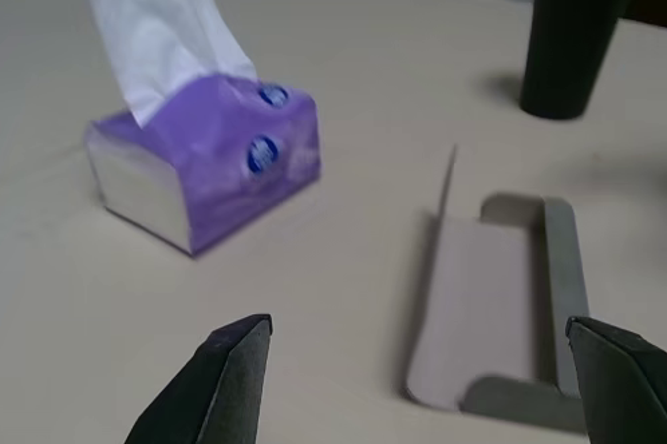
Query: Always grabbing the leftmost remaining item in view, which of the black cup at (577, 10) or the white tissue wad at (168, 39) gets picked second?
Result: The black cup.
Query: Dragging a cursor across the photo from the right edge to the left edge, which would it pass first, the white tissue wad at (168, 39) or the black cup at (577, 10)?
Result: The black cup.
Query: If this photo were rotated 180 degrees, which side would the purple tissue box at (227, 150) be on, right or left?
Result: Right.
